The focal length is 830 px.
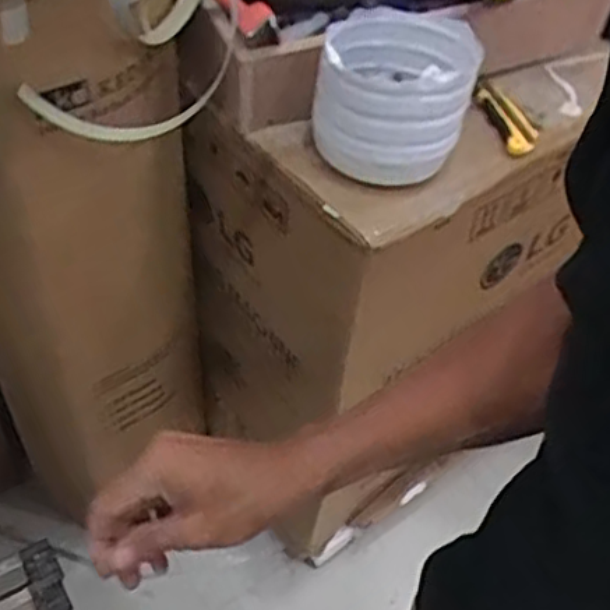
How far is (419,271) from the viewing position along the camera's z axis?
1.03m

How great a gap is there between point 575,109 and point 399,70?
260mm

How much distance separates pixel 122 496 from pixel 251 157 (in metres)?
0.63

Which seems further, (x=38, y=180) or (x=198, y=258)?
(x=198, y=258)

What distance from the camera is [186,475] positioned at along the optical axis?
54.8 centimetres

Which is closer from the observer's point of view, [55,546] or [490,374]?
[490,374]

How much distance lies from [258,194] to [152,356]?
37.6 centimetres

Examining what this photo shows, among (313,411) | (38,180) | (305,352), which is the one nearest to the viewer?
(38,180)

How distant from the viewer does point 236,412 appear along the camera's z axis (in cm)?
146.7

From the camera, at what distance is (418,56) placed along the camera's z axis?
102.7 cm

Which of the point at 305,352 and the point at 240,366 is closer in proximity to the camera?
the point at 305,352

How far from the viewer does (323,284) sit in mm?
1094

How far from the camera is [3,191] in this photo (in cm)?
90.7

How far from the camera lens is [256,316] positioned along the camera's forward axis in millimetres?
1238

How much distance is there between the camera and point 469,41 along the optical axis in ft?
3.15

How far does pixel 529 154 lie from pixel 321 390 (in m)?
0.44

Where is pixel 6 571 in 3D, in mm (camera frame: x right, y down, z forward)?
(-541, 483, 1483)

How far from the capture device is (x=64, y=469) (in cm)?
133.0

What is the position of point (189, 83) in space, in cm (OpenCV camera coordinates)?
(-14.5, -27.6, 104.5)

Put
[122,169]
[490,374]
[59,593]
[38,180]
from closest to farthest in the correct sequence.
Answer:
1. [490,374]
2. [38,180]
3. [122,169]
4. [59,593]

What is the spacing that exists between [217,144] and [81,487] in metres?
0.64

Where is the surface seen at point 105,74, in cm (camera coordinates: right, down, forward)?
(-22.7, -26.2, 95.2)

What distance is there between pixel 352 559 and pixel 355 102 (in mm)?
985
